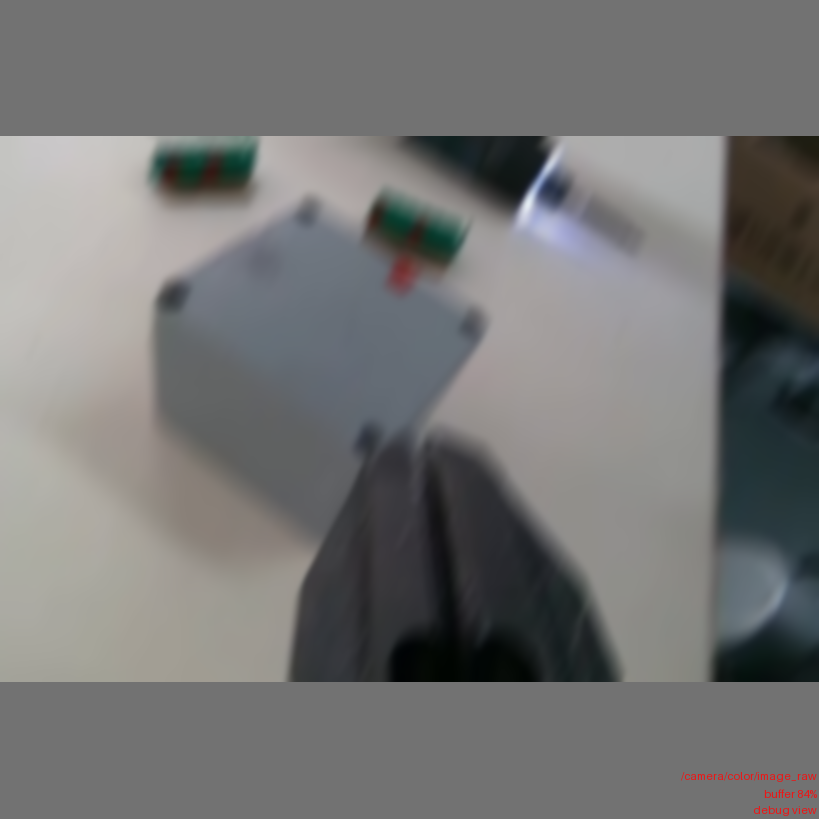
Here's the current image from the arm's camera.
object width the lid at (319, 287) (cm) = 8
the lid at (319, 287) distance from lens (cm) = 18
